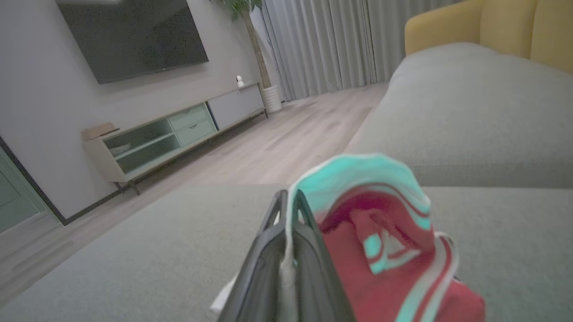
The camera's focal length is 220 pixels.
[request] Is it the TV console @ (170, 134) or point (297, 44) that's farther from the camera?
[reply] point (297, 44)
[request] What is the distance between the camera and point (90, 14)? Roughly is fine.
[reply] Around 159 centimeters.
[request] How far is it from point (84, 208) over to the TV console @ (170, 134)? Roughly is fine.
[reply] 86 centimeters or so.
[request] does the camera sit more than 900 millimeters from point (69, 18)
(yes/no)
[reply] Yes
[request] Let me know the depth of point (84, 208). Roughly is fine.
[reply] I'd say 165 centimeters.
